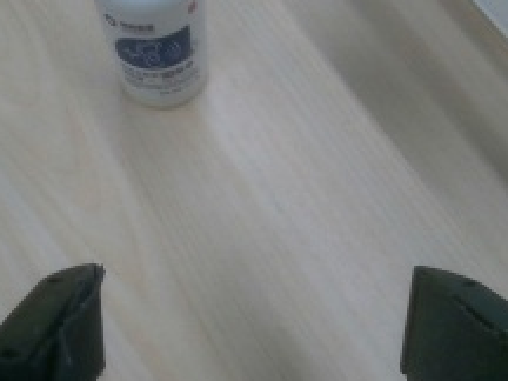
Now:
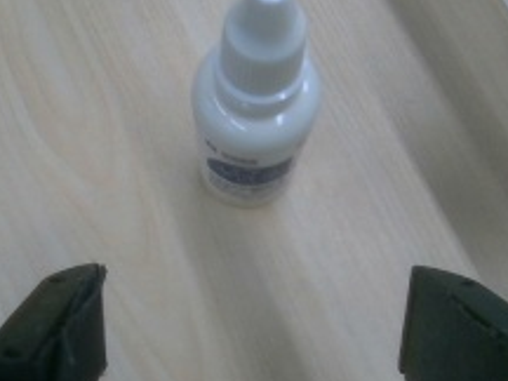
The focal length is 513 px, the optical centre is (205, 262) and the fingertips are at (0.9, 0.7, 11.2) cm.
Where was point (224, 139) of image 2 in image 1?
[120, 7]
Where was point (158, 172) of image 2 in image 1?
[82, 89]
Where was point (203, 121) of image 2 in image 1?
out of view
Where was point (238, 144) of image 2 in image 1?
[133, 8]
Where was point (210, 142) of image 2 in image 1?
[109, 15]
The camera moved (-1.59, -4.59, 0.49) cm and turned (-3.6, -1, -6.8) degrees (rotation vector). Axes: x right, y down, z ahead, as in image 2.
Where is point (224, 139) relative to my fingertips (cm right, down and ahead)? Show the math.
Match in image 1: (120, 7)
Lens distortion: small
Without the rotation = (120, 7) rotated by (3.6, 1, 6.8) degrees = (160, -42)
Shift in y = -42 - 139 = -181 px
Pixels from centre = -42 - 262 = -304 px
Depth = (focal length · move down - pixels from centre · move ahead) / shift = (513 · (-4.59) - (-304) · 0.49) / (-181) = (-2354.67 - (-148.96)) / (-181) = -2205.71 / (-181) = 12.2 cm
Right of the camera = (x - centre x) · depth / focal length = (224 - 205) · 12.2 / 513 = 0.5 cm
Down from the camera = (y - centre y) · depth / focal length = (139 - 262) · 12.2 / 513 = -2.9 cm
Offset = (right, down, depth) - fingertips = (0.5, -2.9, 12.2) - (0.9, 0.7, 11.2) = (-0.4, -3.6, 1.0) cm
Between the fingers? no
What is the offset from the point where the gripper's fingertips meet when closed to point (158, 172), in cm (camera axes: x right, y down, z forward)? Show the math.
Match in image 1: (82, 89)
Lens distortion: small
Without the rotation = (82, 89) rotated by (3.6, 1, 6.8) degrees = (112, 40)
Shift in y = 40 - 172 = -132 px
Pixels from centre = 40 - 262 = -222 px
Depth = (focal length · move down - pixels from centre · move ahead) / shift = (513 · (-4.59) - (-222) · 0.49) / (-132) = (-2354.67 - (-108.78)) / (-132) = -2245.89 / (-132) = 17.0 cm
Right of the camera = (x - centre x) · depth / focal length = (158 - 205) · 17.0 / 513 = -1.6 cm
Down from the camera = (y - centre y) · depth / focal length = (172 - 262) · 17.0 / 513 = -3.0 cm
Offset = (right, down, depth) - fingertips = (-1.6, -3.0, 17.0) - (0.9, 0.7, 11.2) = (-2.5, -3.7, 5.8) cm
Between the fingers? no
